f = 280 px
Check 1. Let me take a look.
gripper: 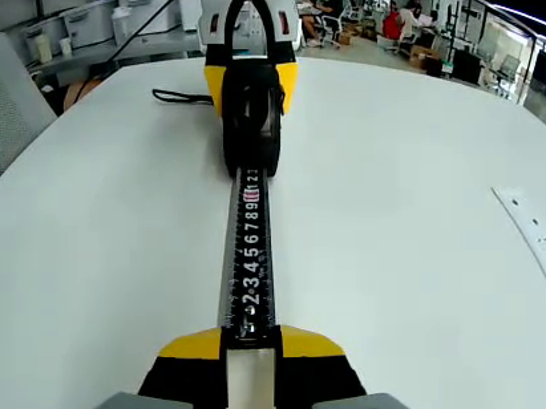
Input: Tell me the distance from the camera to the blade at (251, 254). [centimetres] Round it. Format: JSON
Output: {"estimate_cm": 15}
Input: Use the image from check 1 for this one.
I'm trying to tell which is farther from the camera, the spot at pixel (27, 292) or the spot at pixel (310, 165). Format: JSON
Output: {"estimate": "spot at pixel (310, 165)"}
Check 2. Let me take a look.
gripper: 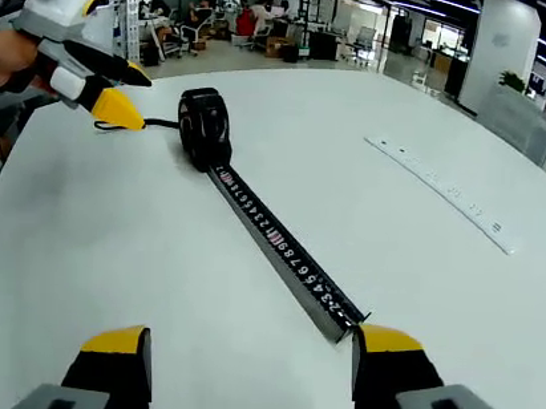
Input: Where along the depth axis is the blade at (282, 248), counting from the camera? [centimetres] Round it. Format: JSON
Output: {"estimate_cm": 23}
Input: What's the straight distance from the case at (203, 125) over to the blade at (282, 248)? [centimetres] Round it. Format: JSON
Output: {"estimate_cm": 16}
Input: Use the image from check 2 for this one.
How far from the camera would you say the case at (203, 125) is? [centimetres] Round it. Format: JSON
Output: {"estimate_cm": 29}
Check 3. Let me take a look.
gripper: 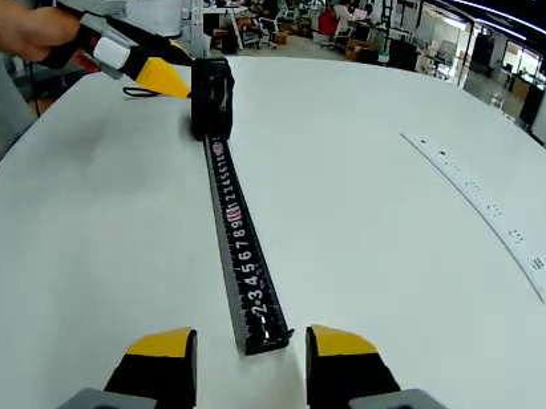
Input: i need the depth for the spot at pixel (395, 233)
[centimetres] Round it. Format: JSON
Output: {"estimate_cm": 22}
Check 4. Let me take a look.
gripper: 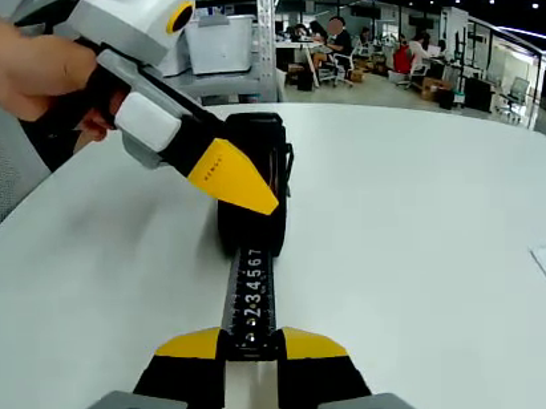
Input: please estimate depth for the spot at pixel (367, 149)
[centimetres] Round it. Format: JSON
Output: {"estimate_cm": 35}
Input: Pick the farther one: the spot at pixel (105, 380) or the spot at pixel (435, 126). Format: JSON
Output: {"estimate": "spot at pixel (435, 126)"}
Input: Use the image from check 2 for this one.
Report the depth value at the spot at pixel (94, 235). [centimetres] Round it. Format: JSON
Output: {"estimate_cm": 22}
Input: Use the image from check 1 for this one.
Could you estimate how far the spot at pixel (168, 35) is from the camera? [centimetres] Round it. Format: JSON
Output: {"estimate_cm": 102}
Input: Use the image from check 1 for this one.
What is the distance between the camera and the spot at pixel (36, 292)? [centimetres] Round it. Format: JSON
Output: {"estimate_cm": 13}
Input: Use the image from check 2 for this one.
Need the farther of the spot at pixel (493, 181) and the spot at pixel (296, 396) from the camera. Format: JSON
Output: {"estimate": "spot at pixel (493, 181)"}
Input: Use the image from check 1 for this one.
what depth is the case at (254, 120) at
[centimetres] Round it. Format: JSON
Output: {"estimate_cm": 20}
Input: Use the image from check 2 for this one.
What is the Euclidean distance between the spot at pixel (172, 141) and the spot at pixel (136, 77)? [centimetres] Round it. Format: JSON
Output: {"estimate_cm": 11}
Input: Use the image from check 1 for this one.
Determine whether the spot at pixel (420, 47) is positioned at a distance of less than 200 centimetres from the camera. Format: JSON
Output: {"estimate": false}
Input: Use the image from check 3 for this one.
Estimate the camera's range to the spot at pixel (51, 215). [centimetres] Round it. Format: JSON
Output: {"estimate_cm": 19}
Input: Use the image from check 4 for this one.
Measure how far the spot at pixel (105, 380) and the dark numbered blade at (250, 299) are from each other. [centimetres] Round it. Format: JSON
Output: {"estimate_cm": 10}
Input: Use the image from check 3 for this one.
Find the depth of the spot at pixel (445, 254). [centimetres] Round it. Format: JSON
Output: {"estimate_cm": 20}
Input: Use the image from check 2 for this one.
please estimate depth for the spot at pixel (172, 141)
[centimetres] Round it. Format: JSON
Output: {"estimate_cm": 37}
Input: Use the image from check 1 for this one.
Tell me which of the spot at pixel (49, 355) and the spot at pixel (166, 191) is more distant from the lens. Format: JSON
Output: {"estimate": "spot at pixel (166, 191)"}
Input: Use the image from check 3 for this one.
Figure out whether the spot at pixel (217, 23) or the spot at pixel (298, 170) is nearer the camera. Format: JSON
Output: {"estimate": "spot at pixel (298, 170)"}
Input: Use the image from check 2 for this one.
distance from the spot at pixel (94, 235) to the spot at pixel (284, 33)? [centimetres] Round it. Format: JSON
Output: {"estimate_cm": 527}
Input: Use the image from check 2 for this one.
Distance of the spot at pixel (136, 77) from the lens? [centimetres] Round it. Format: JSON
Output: {"estimate_cm": 28}
